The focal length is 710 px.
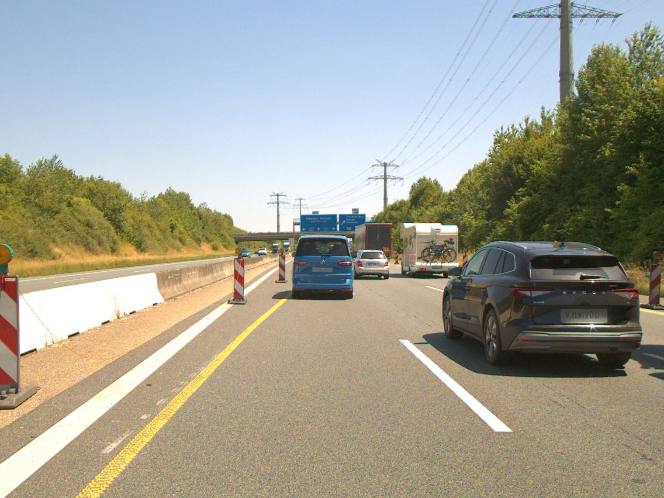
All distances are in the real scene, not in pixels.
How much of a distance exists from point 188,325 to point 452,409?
7785 mm

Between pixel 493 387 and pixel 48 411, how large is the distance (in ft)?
15.4

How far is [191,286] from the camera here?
25.0 m

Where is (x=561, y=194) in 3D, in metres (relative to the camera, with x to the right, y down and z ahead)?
(18.07, -4.08, 55.77)

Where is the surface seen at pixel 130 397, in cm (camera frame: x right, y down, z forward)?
(-204, 143, 713)

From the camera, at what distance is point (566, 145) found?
57499mm

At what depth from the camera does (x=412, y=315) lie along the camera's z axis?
639 inches

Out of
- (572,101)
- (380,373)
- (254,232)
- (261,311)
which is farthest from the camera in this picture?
(572,101)

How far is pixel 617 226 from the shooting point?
37407 millimetres

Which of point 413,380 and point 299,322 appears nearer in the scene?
point 413,380

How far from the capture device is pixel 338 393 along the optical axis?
7489 mm

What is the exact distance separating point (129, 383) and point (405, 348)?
182 inches

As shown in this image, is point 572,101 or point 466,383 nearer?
point 466,383

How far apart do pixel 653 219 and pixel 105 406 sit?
96.3 feet

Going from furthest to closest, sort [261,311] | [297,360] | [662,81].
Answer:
[662,81] > [261,311] > [297,360]

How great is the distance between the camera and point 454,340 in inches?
471

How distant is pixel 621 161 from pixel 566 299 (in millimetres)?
35566

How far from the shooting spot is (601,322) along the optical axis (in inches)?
331

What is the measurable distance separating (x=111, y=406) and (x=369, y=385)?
109 inches

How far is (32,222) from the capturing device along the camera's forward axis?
7511cm

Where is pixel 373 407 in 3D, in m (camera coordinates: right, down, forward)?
(0.40, 1.44, 6.74)

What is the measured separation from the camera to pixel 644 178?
115ft

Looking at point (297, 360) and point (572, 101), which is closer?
point (297, 360)
